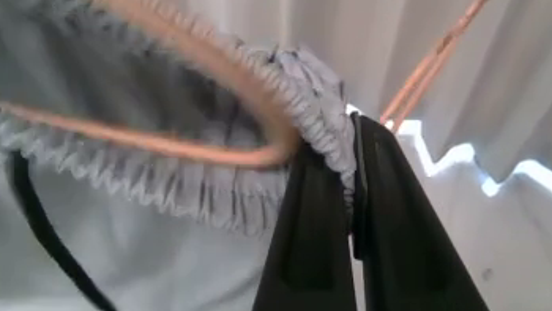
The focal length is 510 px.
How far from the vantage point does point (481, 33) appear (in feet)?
3.251

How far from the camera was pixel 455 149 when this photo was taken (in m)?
1.257

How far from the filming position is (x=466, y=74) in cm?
107.2

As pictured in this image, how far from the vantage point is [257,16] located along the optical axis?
4.071 feet

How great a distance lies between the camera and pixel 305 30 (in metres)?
1.189

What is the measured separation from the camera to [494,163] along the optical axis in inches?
47.96

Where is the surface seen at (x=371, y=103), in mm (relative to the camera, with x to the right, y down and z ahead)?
(244, -132, 1278)

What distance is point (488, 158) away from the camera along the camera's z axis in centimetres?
122.4

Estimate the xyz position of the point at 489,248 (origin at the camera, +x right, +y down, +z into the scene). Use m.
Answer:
(0.503, 0.219, 1.167)

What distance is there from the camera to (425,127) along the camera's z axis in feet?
4.133

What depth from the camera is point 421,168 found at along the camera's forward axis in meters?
1.275
